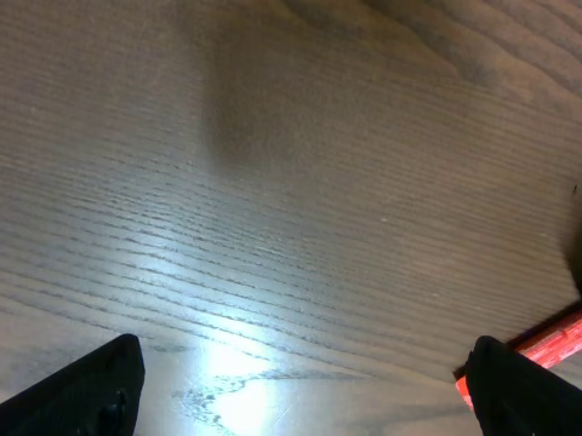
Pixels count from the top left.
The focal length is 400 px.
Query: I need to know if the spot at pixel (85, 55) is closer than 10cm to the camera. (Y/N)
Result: N
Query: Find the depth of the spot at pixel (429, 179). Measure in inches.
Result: 8.4in
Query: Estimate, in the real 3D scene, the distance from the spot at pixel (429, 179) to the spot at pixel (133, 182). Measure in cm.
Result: 15.5cm
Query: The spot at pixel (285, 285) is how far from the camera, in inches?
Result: 8.6in
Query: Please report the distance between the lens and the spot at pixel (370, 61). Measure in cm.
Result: 19.5cm
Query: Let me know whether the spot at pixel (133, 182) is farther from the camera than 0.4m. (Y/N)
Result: N
